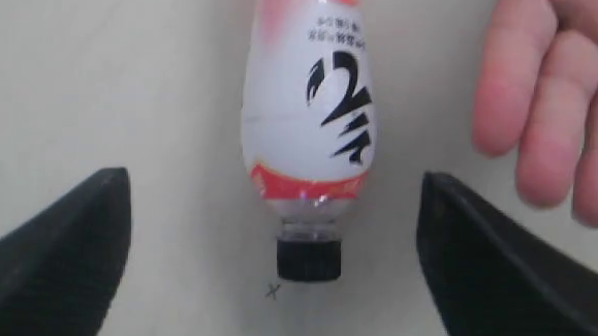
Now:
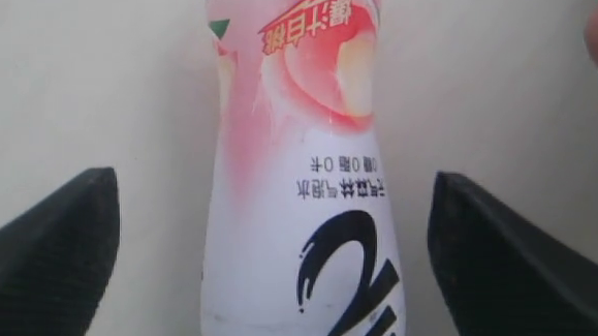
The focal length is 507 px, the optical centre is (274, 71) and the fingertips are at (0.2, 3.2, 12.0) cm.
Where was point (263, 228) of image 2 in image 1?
[285, 59]
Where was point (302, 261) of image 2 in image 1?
[309, 77]
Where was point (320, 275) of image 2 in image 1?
[321, 84]
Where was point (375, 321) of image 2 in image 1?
[355, 117]
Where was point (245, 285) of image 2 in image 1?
[272, 94]
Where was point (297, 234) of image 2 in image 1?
[307, 61]
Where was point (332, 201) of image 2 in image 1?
[330, 43]
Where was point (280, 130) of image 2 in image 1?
[298, 0]
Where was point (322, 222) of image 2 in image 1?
[323, 55]
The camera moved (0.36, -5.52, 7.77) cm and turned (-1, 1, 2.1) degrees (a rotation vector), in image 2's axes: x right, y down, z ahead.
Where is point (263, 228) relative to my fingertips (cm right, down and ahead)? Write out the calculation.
In image 1: (285, 59)
Lens distortion: small
Corrected for the turn = (285, 59) rotated by (1, -1, -2.1) degrees = (276, 50)
Parallax in y = 50 − 228 = -178 px
Pixels from centre = 50 − 71 = -21 px
Depth = (focal length × move down − pixels from centre × move ahead) / parallax = (507 × (-5.52) − (-21) × 7.77) / (-178) = (-2798.64 − (-163.17)) / (-178) = -2635.47 / (-178) = 14.8 cm
Right of the camera = (x − centre x) × depth / focal length = (263 − 274) × 14.8 / 507 = -0.3 cm
Down from the camera = (y − centre y) × depth / focal length = (228 − 71) × 14.8 / 507 = 4.6 cm
From the fingertips = (right, down, depth) − fingertips = (-0.3, 4.6, 14.8) − (0.2, 3.2, 12.0) = (-0.5, 1.4, 2.8) cm
Between the fingers? no
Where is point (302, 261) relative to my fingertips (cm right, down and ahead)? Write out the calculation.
In image 1: (309, 77)
Lens distortion: small
Corrected for the turn = (309, 77) rotated by (1, -1, -2.1) degrees = (300, 67)
Parallax in y = 67 − 261 = -194 px
Pixels from centre = 67 − 71 = -4 px
Depth = (focal length × move down − pixels from centre × move ahead) / parallax = (507 × (-5.52) − (-4) × 7.77) / (-194) = (-2798.64 − (-31.08)) / (-194) = -2767.56 / (-194) = 14.3 cm
Right of the camera = (x − centre x) × depth / focal length = (302 − 274) × 14.3 / 507 = 0.8 cm
Down from the camera = (y − centre y) × depth / focal length = (261 − 71) × 14.3 / 507 = 5.4 cm
From the fingertips = (right, down, depth) − fingertips = (0.8, 5.4, 14.3) − (0.2, 3.2, 12.0) = (0.6, 2.2, 2.3) cm
Between the fingers? no
